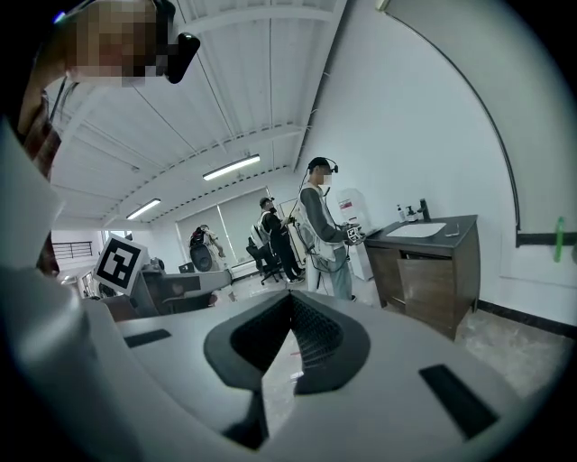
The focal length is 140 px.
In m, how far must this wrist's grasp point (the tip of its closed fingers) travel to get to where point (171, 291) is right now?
0.166

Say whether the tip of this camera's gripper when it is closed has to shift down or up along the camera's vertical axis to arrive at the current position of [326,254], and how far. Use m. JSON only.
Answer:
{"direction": "down", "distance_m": 0.174}

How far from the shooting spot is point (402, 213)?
42.89 inches

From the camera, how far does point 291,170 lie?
4274 millimetres

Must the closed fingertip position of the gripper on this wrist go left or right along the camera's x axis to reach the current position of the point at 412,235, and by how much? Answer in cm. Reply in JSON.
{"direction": "right", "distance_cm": 81.7}

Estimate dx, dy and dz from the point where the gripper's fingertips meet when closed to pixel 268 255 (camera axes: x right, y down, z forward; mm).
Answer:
(-515, 595, 2897)

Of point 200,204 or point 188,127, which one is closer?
point 188,127

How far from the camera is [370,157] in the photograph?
128.5 cm

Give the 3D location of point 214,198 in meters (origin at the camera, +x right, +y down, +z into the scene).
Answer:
(-2.529, -0.949, 4.063)

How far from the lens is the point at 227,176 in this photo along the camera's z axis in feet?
11.568

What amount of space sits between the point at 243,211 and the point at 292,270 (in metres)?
2.551

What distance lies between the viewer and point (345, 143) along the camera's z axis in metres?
1.582

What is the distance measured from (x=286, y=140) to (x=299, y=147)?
1.187ft

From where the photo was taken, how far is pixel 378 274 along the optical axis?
1093 millimetres

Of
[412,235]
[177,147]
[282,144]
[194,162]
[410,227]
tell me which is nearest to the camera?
[412,235]

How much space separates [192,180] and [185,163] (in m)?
0.924

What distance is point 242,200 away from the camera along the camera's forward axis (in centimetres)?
422.6

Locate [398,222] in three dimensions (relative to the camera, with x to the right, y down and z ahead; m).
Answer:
(1.095, -0.047, 1.179)

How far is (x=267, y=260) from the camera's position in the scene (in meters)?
3.009

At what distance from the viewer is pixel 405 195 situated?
104.4 cm

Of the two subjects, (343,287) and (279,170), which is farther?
(279,170)

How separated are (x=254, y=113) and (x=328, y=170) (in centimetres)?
166.6

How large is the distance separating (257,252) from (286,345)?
6.674 feet

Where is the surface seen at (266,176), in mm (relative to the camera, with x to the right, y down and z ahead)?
(-808, -1639, 4216)

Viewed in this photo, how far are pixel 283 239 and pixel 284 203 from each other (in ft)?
5.838

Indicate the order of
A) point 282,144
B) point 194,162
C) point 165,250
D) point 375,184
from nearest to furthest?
point 375,184 → point 194,162 → point 282,144 → point 165,250

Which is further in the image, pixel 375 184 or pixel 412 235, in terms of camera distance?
pixel 375 184
